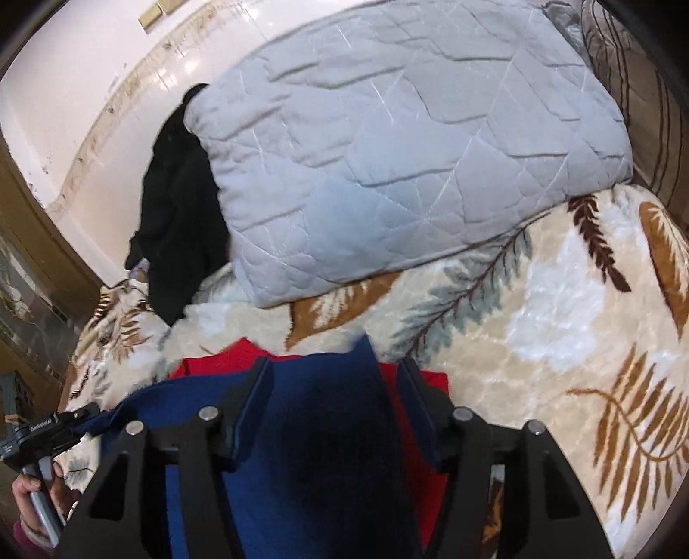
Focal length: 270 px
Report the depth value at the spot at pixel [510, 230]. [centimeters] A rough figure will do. 21 cm
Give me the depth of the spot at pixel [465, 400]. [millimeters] 156 mm
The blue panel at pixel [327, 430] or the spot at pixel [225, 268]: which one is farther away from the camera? the spot at pixel [225, 268]
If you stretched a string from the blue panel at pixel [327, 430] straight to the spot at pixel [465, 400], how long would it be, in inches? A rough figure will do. 4 in
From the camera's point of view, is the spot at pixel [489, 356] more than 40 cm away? no
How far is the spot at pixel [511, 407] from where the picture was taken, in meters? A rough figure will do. 0.14 m
